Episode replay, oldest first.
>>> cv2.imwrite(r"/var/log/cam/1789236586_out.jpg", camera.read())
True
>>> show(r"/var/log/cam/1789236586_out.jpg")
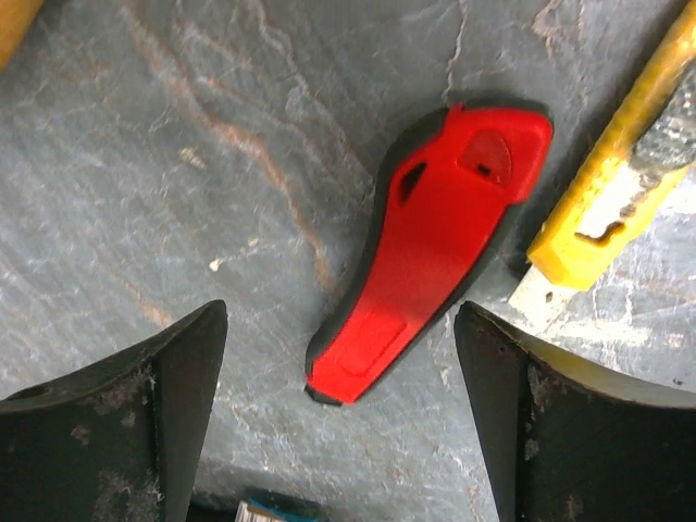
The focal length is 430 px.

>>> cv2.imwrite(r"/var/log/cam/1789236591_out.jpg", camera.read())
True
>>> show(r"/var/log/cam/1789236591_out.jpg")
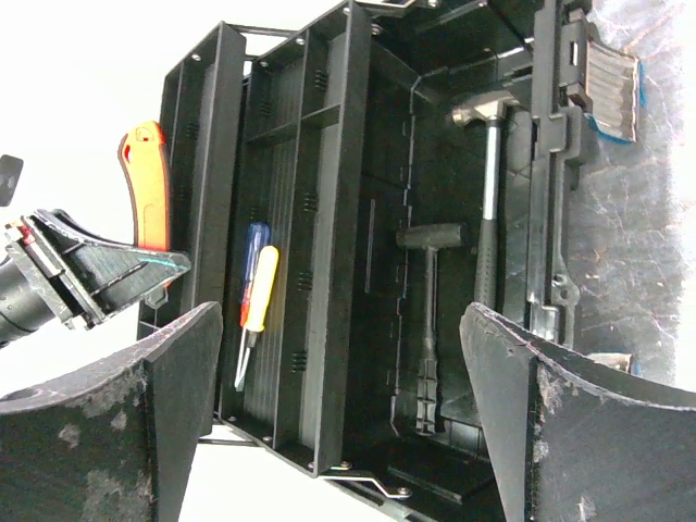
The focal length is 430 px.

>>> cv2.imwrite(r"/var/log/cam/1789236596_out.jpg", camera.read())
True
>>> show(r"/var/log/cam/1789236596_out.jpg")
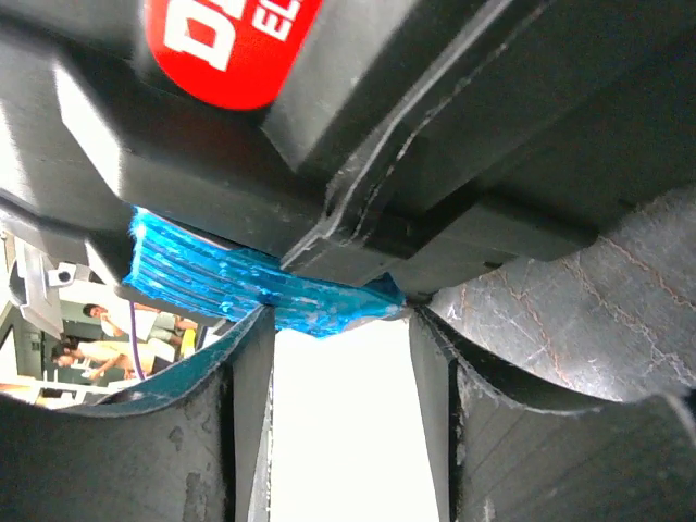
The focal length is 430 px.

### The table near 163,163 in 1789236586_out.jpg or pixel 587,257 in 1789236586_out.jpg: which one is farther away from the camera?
The table near 163,163 in 1789236586_out.jpg.

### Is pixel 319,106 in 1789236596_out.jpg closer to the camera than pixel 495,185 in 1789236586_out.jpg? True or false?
True.

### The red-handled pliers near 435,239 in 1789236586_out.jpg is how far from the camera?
Roughly 12.0 centimetres.

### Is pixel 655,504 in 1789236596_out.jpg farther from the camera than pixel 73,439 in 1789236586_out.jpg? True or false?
False.

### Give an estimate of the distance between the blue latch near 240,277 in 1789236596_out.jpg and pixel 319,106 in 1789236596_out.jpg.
Roughly 6.4 centimetres.

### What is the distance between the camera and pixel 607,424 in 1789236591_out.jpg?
Roughly 6.8 centimetres.

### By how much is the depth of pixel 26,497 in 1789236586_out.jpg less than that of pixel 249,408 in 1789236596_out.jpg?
5.4 centimetres.

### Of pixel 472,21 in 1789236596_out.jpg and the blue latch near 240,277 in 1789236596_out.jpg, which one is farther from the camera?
The blue latch near 240,277 in 1789236596_out.jpg.

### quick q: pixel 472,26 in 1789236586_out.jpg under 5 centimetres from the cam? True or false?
False.

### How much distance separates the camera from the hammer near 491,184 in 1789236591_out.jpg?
Roughly 38.2 centimetres.

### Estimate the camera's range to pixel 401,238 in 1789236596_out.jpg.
Roughly 10.3 centimetres.

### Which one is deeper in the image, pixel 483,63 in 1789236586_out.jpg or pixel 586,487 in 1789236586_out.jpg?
Pixel 483,63 in 1789236586_out.jpg.

